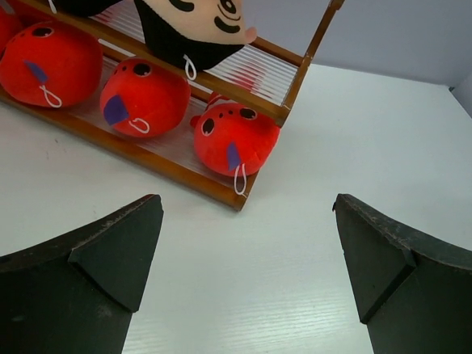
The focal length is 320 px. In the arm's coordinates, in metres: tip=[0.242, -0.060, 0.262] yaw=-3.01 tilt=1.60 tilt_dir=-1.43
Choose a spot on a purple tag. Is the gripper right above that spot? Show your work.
Purple tag: pixel (232, 153)
Spot straight below the gripper: (186, 331)
Gap right in the image ≈ 0.018 m
Gap up in the image ≈ 0.176 m
Image right, in the arm's axes = (cos(yaw), sin(yaw)) = (cos(-3.01), sin(-3.01)) = (-0.991, -0.131)
Image up, in the arm's axes = (-sin(yaw), cos(yaw)) = (0.131, -0.991)
Move = gap right · image right + gap up · image up = 0.018 · (-0.991, -0.131) + 0.176 · (0.131, -0.991) = (0.005, -0.177) m
Goal = tip + move = (0.242, -0.060) + (0.005, -0.177) = (0.247, -0.237) m
Length of the move = √(0.005² + (-0.177)²) = 0.177 m
Lined up (within 0.02 m)? 0.177 ≥ 0.02, so no
